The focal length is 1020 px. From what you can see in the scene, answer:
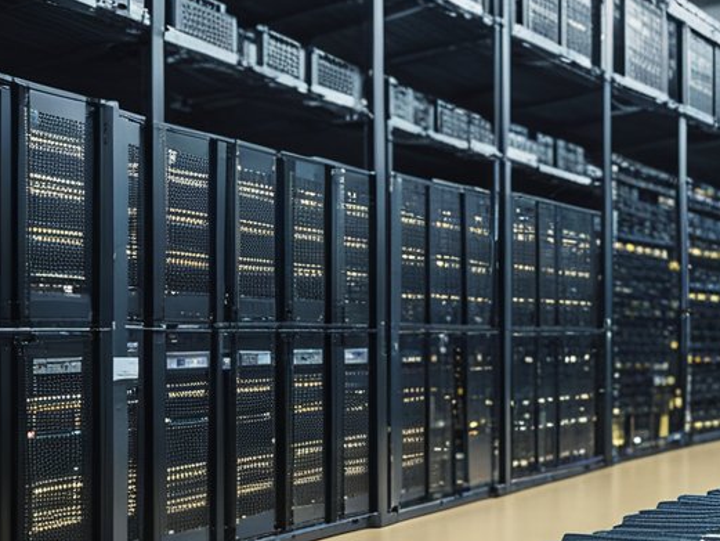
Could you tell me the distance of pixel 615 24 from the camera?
701cm

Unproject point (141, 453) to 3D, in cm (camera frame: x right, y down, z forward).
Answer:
(-76, 64, 361)

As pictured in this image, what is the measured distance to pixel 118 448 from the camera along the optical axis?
346 cm

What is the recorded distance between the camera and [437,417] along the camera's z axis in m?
5.14

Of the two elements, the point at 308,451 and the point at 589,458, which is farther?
the point at 589,458

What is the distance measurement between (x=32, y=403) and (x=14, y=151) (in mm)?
786

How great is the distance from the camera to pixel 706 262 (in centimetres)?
849

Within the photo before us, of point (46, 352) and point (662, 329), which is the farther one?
point (662, 329)

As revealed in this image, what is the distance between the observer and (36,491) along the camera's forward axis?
10.7ft

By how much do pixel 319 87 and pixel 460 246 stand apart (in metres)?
1.31

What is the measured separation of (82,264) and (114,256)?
11cm

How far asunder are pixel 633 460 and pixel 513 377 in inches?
70.1

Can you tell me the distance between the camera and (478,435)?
5426mm

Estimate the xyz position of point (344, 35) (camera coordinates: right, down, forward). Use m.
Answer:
(-0.08, -1.31, 5.77)

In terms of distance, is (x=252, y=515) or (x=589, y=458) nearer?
(x=252, y=515)

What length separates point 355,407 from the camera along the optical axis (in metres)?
4.60

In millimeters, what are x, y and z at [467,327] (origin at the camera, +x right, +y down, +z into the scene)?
(574, 301, 5357)

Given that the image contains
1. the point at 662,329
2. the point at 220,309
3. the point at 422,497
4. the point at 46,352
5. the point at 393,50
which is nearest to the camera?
the point at 46,352

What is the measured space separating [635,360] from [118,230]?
464 cm

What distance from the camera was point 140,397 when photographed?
11.9 feet

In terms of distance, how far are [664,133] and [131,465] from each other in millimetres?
6173

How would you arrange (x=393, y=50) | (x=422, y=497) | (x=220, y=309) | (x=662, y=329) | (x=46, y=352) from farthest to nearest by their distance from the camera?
1. (x=662, y=329)
2. (x=393, y=50)
3. (x=422, y=497)
4. (x=220, y=309)
5. (x=46, y=352)

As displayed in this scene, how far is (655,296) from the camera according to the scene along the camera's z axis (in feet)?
24.7
